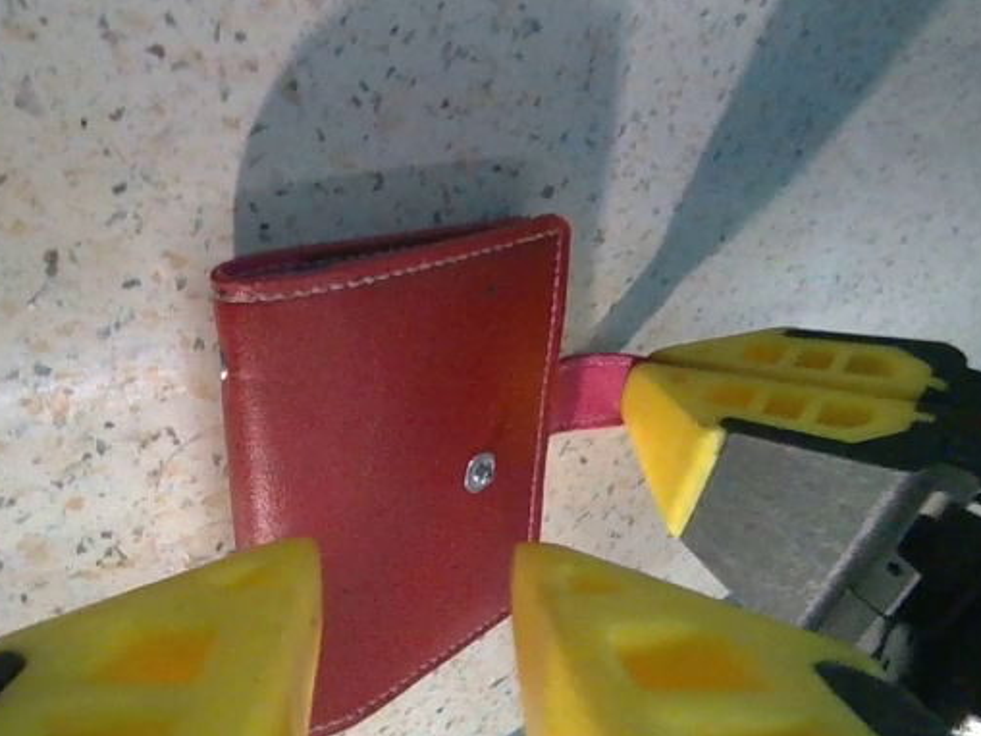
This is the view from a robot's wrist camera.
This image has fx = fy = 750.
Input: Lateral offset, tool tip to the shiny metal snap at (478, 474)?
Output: 0.5 inches to the right.
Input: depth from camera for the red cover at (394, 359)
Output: 5.3 inches.
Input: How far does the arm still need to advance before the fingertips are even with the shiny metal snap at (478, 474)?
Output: 2.3 inches.
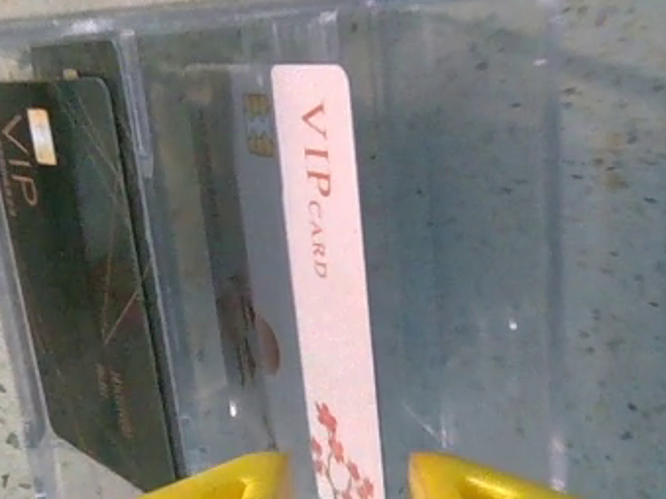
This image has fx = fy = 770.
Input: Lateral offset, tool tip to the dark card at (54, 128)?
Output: 2.2 inches to the left.
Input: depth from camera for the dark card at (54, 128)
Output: 5.8 inches.
